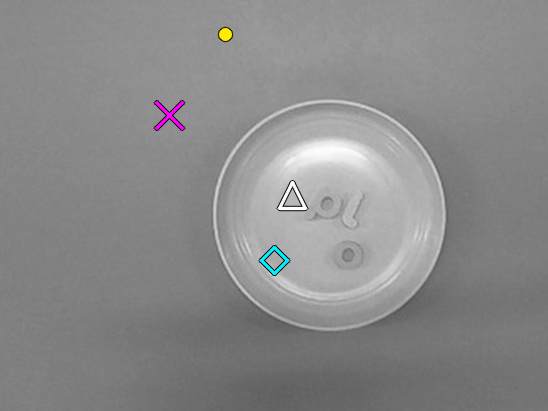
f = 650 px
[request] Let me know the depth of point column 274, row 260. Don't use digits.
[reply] fifty-seven centimetres
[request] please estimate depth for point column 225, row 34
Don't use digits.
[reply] fifty-seven centimetres
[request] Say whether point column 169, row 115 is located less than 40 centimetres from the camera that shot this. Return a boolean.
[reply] false
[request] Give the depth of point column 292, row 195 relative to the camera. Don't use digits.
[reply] fifty-seven centimetres
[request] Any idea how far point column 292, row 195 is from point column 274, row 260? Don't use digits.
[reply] six centimetres
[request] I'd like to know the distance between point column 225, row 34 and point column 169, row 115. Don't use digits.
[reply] nine centimetres
